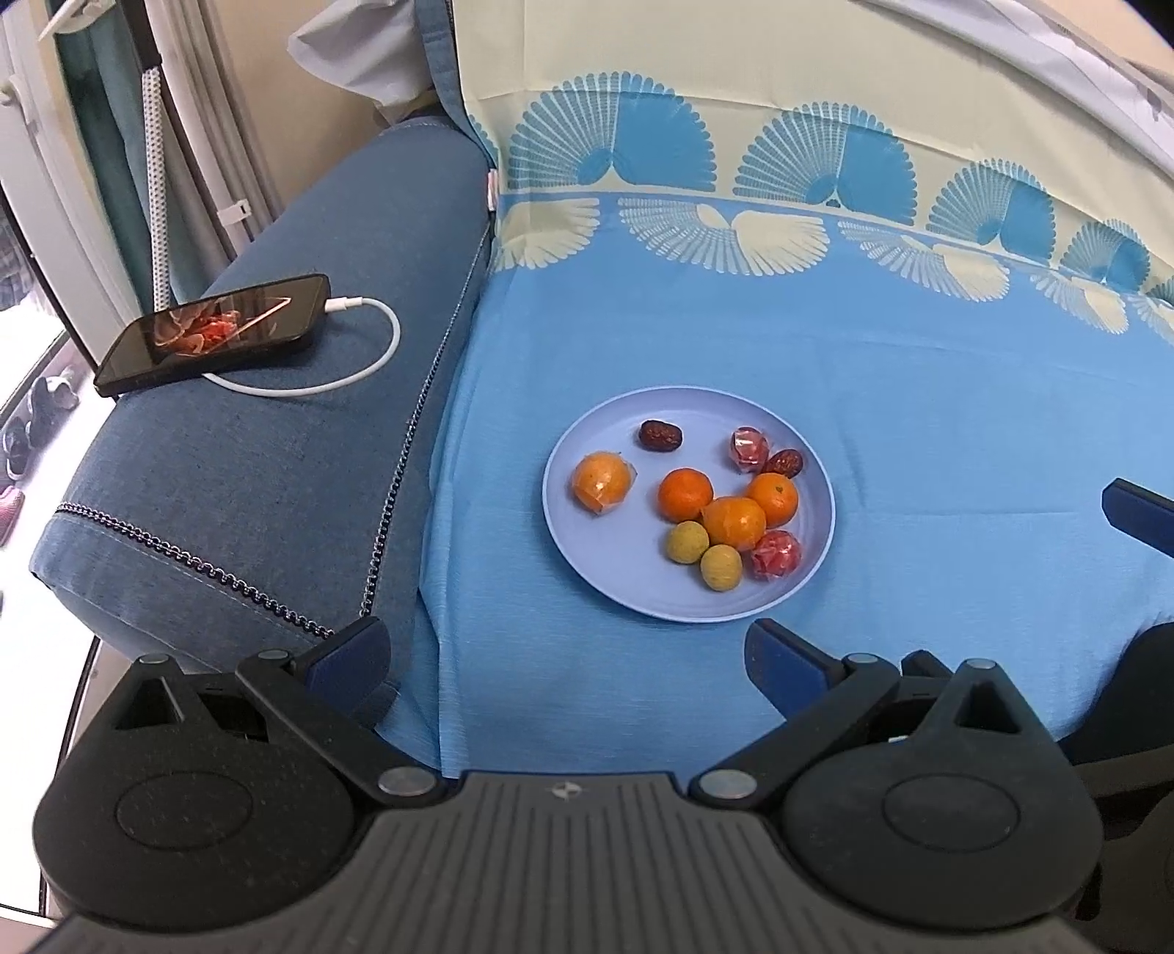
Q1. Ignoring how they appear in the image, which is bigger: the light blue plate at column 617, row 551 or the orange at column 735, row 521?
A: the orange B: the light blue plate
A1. B

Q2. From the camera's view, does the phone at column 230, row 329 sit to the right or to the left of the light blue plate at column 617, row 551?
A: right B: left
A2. B

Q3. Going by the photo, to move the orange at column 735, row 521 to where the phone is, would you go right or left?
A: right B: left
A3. B

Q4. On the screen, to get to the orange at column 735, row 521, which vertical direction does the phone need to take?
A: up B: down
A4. B

